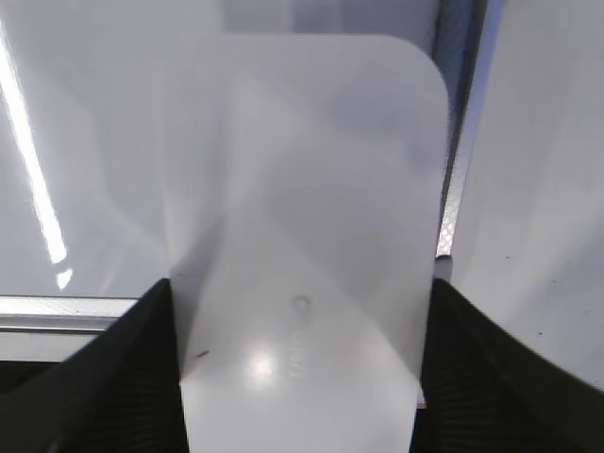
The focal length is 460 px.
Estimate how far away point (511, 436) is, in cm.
7.1
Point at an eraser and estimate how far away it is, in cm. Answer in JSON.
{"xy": [310, 209], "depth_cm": 9.9}
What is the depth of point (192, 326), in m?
0.108
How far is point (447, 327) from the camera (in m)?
0.097
